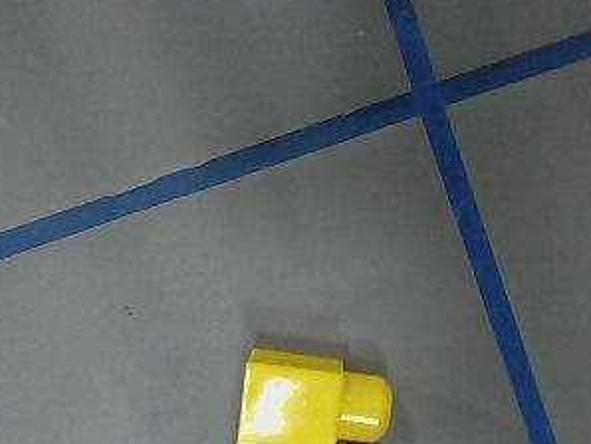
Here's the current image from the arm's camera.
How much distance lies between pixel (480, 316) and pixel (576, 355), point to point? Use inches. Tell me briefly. Just about 1.7 in.
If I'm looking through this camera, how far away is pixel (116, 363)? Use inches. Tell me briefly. I'd estimate 14.8 in.
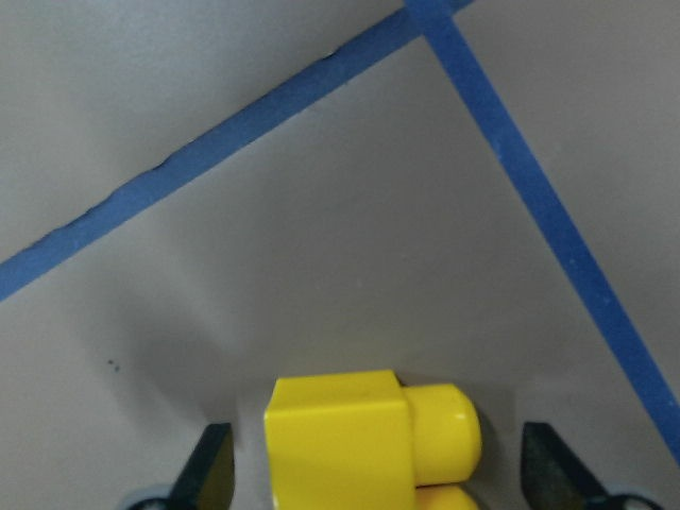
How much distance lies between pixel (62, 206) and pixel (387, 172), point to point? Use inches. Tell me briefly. Just about 4.1 in.
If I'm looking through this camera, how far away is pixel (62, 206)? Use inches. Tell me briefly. I'd estimate 6.1 in.
